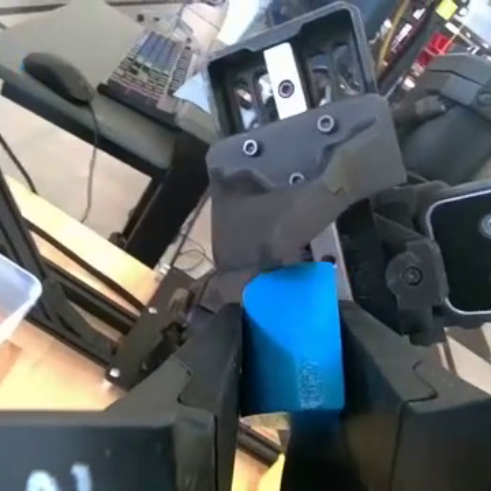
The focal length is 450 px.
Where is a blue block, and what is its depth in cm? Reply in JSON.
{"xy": [293, 370], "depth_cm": 8.6}
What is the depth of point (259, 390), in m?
0.090
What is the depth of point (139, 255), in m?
0.819
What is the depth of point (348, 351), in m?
0.087
